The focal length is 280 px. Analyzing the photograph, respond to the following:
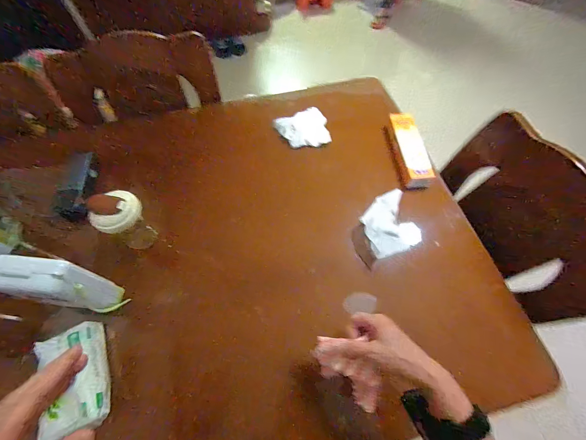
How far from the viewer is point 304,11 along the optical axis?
234.2 cm

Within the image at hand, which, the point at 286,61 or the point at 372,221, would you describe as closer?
the point at 372,221

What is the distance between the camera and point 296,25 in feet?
7.779

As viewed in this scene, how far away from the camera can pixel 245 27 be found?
7.187 feet

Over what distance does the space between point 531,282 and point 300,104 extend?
26.68 inches

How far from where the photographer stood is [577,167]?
45.7 centimetres

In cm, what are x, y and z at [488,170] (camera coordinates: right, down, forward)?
(41.8, -10.5, 59.1)

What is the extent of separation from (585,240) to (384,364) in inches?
16.35

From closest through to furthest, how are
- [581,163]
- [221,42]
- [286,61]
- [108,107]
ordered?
[581,163] → [108,107] → [221,42] → [286,61]

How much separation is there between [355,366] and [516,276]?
40.0cm

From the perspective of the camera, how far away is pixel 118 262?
1.893 ft

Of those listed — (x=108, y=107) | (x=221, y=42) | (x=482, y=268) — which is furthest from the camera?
(x=221, y=42)

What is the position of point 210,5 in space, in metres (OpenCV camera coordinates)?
(-0.589, -1.524, 1.966)

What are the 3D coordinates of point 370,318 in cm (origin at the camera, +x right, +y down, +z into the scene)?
(10.7, 13.7, 38.4)

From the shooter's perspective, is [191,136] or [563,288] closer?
[563,288]

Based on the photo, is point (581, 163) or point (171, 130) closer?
point (581, 163)

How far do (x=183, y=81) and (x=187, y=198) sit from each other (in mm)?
320

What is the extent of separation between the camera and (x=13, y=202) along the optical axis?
58.0 centimetres

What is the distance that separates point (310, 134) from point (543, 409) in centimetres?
68.9

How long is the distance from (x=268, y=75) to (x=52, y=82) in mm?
2094

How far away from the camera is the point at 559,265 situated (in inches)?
18.83

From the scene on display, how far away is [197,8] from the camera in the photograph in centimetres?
193.0

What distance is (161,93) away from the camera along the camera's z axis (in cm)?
76.0
